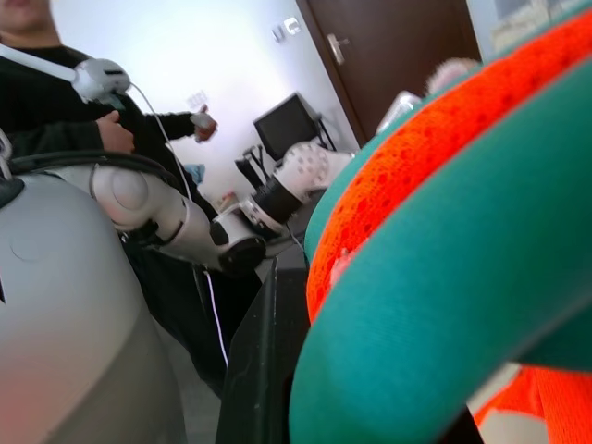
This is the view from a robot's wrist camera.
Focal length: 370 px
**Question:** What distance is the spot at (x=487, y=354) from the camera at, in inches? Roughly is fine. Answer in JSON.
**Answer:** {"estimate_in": 2}

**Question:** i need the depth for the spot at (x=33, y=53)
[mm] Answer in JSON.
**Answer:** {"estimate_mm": 895}

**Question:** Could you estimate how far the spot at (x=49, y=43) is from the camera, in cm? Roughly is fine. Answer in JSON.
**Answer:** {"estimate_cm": 92}

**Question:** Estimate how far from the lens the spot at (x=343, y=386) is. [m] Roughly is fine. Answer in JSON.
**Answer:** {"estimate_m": 0.05}

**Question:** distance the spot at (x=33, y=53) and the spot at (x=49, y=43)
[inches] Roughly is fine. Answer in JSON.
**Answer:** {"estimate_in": 2}

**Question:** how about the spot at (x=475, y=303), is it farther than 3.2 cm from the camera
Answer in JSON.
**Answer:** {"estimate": true}

